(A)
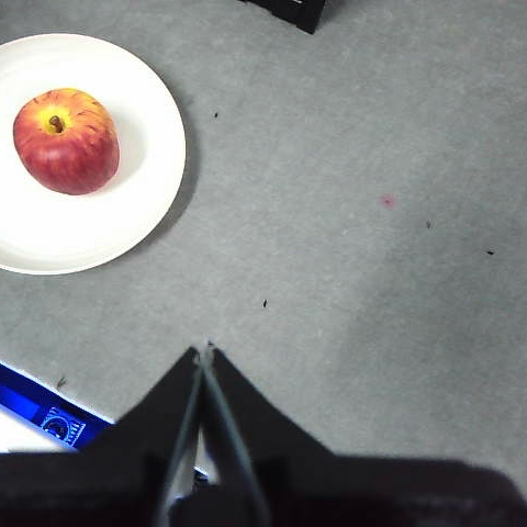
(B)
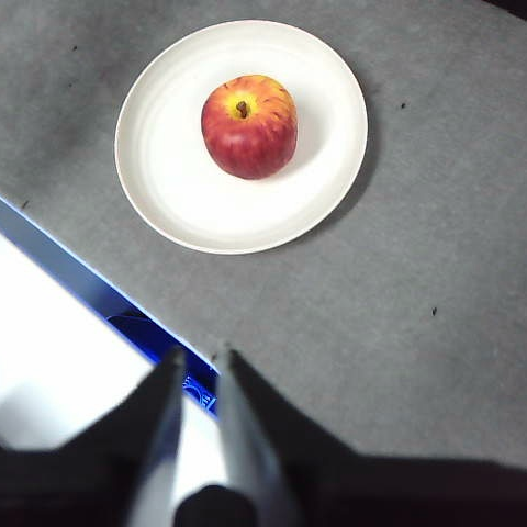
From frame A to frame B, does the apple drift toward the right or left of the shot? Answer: right
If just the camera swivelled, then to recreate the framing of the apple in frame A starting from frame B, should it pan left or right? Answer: right
